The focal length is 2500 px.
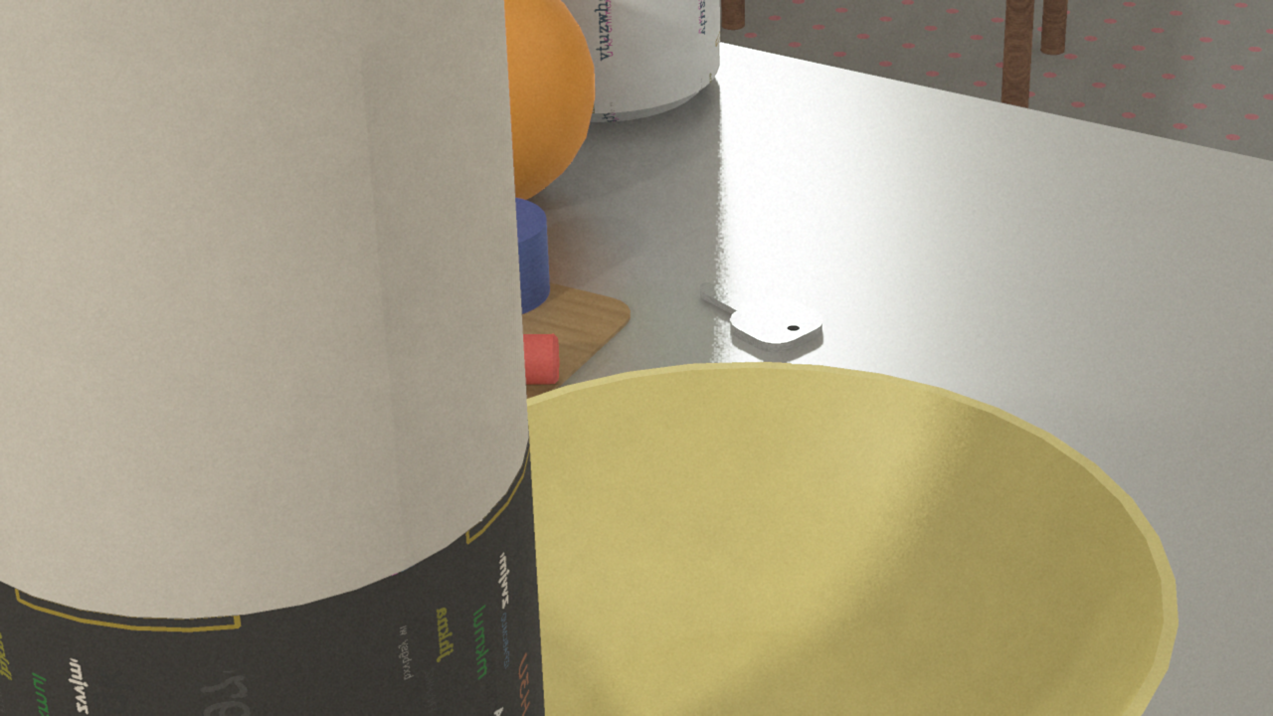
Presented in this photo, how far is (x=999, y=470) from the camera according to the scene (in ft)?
1.894

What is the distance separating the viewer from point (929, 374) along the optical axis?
686mm

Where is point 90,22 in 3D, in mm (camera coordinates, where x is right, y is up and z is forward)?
(-65, 40, 295)

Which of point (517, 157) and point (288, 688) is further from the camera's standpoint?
point (517, 157)

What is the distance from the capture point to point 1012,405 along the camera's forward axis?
671 millimetres

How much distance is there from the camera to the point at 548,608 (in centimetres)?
57.7

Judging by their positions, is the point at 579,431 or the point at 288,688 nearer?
the point at 288,688

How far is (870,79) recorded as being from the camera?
858mm

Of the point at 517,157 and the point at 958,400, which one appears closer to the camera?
the point at 958,400

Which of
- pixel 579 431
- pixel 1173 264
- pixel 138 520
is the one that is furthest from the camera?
pixel 1173 264

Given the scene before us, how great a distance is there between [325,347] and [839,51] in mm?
2632

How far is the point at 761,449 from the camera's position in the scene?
0.601 m

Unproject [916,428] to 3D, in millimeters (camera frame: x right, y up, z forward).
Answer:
(66, -17, 590)

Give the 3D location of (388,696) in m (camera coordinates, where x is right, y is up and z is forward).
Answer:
(-0.035, -0.048, 0.351)

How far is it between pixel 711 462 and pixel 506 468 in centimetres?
24.6

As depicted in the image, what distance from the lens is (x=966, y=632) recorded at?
56.7 cm

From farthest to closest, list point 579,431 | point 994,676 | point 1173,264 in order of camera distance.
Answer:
point 1173,264
point 579,431
point 994,676

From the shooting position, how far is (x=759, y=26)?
117.45 inches

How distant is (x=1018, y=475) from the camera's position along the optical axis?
0.574 m

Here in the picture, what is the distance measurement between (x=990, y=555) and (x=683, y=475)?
0.076 meters

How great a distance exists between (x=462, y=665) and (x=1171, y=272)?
42.1cm

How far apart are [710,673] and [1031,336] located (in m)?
0.183

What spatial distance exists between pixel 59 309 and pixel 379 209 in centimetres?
4.2
